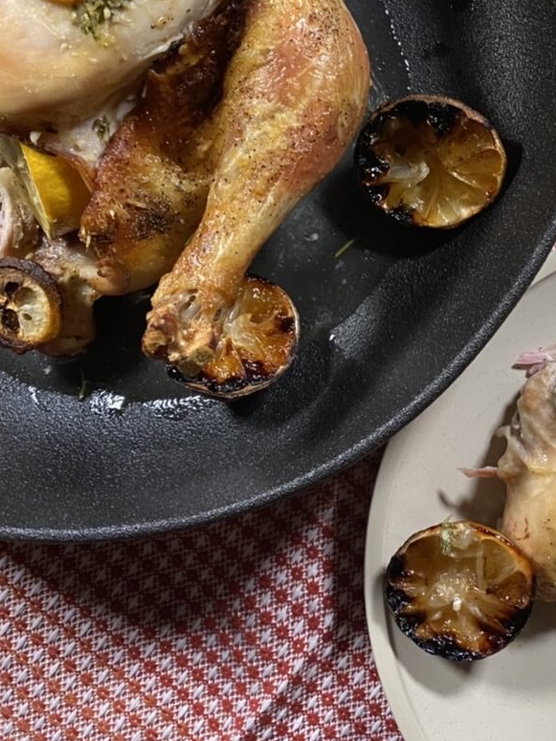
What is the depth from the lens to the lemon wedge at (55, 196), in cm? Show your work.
Edge pixels: (22, 143), (57, 238)
True size across the line of sight ≈ 3.5 cm
Apparent size = √((57 − 22)² + (238 − 143)²) = 101 px
Focal length ≈ 1270 px
Depth = focal length × true size ÷ apparent size = 1270 × 3.5 ÷ 101 = 44.0 cm
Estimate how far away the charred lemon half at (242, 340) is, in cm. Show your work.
Edge pixels: (284, 290), (191, 389)
True size across the line of sight ≈ 4.7 cm
Apparent size = √((284 − 191)² + (389 − 290)²) = 136 px
Depth = focal length × true size ÷ apparent size = 1270 × 4.7 ÷ 136 = 43.9 cm
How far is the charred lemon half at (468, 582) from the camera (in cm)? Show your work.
Edge pixels: (383, 589), (533, 589)
True size across the line of sight ≈ 5.6 cm
Apparent size = 533 − 383 = 150 px
Depth = focal length × true size ÷ apparent size = 1270 × 5.6 ÷ 150 = 47.4 cm
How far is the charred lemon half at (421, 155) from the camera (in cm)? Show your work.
Edge pixels: (354, 162), (507, 162)
True size across the line of sight ≈ 5.7 cm
Apparent size = 507 − 354 = 153 px
Depth = focal length × true size ÷ apparent size = 1270 × 5.7 ÷ 153 = 47.3 cm
